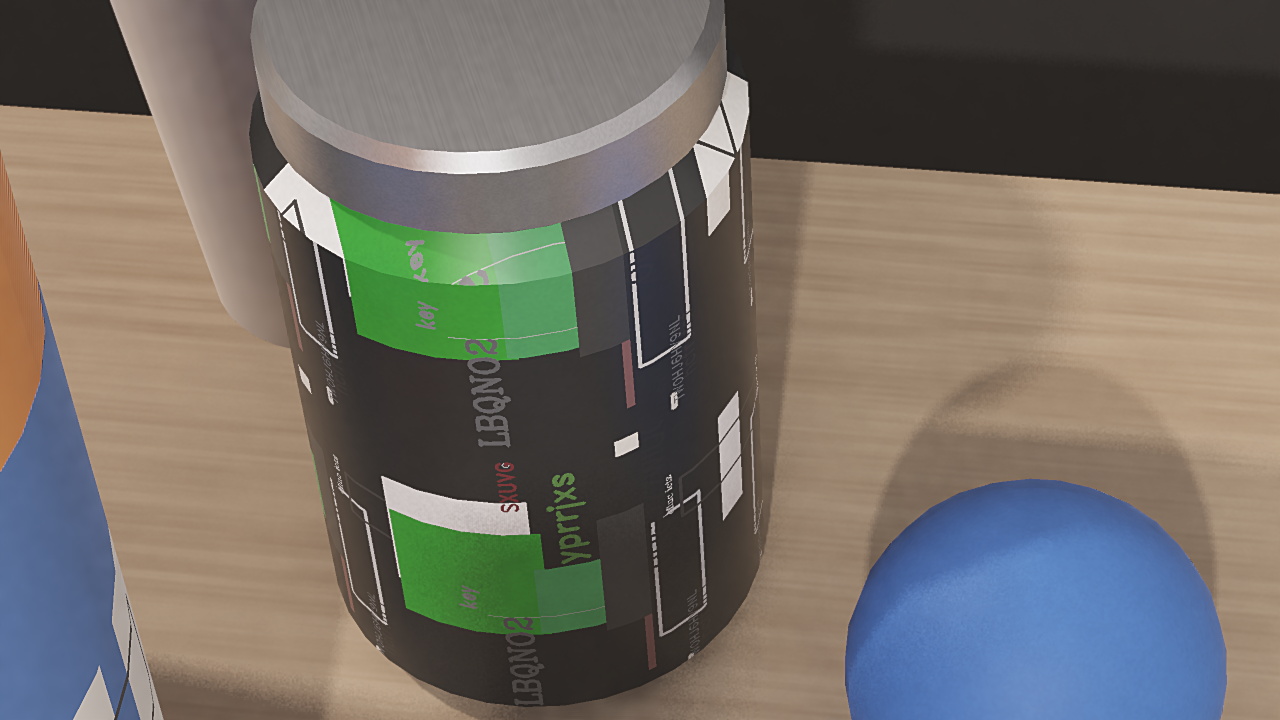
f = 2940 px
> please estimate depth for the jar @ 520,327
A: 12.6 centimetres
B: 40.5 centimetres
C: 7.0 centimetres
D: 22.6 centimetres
B
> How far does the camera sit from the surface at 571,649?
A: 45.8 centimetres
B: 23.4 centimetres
A
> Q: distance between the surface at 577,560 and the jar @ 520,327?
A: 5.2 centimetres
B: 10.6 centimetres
A
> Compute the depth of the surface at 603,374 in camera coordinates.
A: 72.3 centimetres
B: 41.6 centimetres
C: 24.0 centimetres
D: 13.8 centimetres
B
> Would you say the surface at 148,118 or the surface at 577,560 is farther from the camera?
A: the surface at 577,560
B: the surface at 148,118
B
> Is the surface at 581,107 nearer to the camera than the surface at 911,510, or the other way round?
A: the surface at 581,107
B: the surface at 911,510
A
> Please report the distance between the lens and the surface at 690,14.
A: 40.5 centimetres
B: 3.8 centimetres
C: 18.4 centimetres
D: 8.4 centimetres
A
